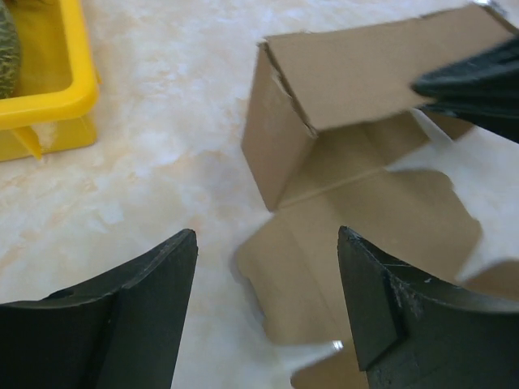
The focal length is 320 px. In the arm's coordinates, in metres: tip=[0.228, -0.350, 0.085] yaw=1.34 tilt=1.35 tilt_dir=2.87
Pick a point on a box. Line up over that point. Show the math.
Box: at (330, 119)
Going straight down, the gripper lands at: (247, 272)
Error right in the image ≈ 0.026 m
Error up in the image ≈ 0.047 m
Image right, in the arm's axes = (cos(yaw), sin(yaw)) = (cos(1.34), sin(1.34)) = (0.229, 0.973)
Image up, in the arm's axes = (-sin(yaw), cos(yaw)) = (-0.973, 0.229)
Move = error right × image right + error up × image up = 0.026 × (0.229, 0.973) + 0.047 × (-0.973, 0.229) = (-0.040, 0.036) m
Target = tip + move = (0.228, -0.350) + (-0.040, 0.036) = (0.188, -0.314) m
Length of the move = √((-0.040)² + 0.036²) = 0.054 m
Already lined up (within 0.02 m)? 0.054 ≥ 0.02, so no
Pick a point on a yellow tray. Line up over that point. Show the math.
Yellow tray: at (45, 119)
Going straight down, the gripper lands at: (247, 272)
Error right in the image ≈ -0.122 m
Error up in the image ≈ 0.067 m
Image right, in the arm's axes = (cos(yaw), sin(yaw)) = (cos(1.34), sin(1.34)) = (0.229, 0.973)
Image up, in the arm's axes = (-sin(yaw), cos(yaw)) = (-0.973, 0.229)
Move = error right × image right + error up × image up = -0.122 × (0.229, 0.973) + 0.067 × (-0.973, 0.229) = (-0.093, -0.103) m
Target = tip + move = (0.228, -0.350) + (-0.093, -0.103) = (0.135, -0.453) m
Length of the move = √((-0.093)² + (-0.103)²) = 0.139 m
Already lined up (within 0.02 m)? 0.139 ≥ 0.02, so no
